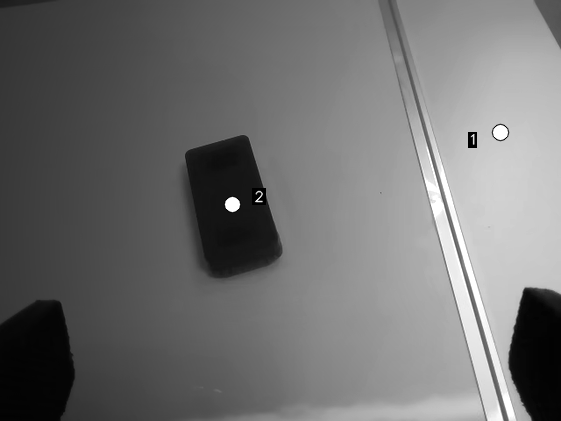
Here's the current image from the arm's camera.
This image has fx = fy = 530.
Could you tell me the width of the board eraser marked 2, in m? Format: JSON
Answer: {"result_m": 0.055}
